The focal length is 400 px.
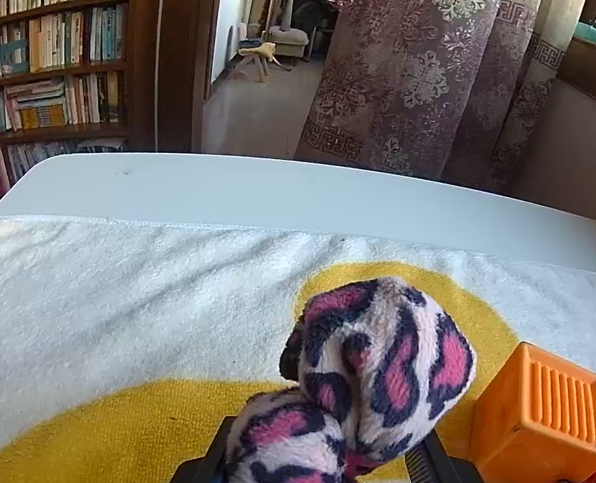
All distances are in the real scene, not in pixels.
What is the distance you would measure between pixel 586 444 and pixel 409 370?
4.59 inches

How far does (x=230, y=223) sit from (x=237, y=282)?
7.2 cm

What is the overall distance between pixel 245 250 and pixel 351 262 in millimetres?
74

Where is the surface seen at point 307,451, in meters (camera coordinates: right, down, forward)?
(0.002, 0.043, 0.075)

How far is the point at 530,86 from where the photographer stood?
2.245ft

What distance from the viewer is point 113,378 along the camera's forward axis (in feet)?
0.573

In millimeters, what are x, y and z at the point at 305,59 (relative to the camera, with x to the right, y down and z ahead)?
(46, -1863, 3753)

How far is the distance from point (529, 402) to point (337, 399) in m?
0.110

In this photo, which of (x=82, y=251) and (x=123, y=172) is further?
(x=123, y=172)

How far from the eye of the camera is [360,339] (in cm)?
8.3

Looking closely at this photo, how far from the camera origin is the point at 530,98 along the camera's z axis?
0.697m

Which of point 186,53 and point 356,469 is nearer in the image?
point 356,469

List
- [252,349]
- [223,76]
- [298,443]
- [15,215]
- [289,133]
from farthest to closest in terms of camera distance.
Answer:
[223,76] → [289,133] → [15,215] → [252,349] → [298,443]

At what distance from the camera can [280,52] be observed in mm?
3528

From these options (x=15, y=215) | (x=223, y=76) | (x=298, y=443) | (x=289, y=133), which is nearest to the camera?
(x=298, y=443)

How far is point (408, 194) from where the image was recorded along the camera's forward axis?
0.396m

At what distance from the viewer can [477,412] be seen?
0.591ft

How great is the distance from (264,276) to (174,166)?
0.628ft

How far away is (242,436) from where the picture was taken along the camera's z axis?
3.16 inches

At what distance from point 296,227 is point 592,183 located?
60.3 cm

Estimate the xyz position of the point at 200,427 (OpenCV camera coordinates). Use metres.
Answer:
(-0.045, 0.082, 0.162)

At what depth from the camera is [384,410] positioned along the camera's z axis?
3.05 inches

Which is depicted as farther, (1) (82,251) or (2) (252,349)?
(1) (82,251)
